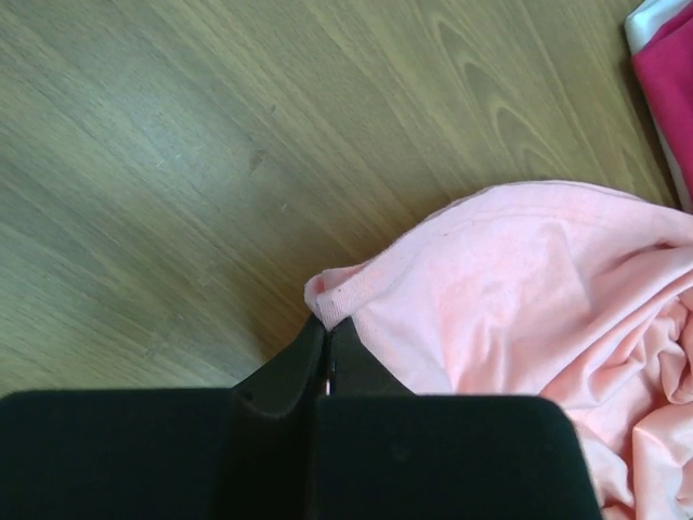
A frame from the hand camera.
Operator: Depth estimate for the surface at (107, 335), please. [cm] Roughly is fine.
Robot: 19 centimetres
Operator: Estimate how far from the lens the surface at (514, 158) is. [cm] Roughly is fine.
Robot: 27 centimetres
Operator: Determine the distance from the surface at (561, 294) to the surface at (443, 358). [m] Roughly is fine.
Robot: 0.10 metres
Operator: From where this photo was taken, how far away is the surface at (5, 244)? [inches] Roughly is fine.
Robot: 7 inches
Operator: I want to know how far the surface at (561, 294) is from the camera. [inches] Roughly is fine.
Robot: 11 inches
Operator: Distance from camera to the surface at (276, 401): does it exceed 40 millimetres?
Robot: Yes
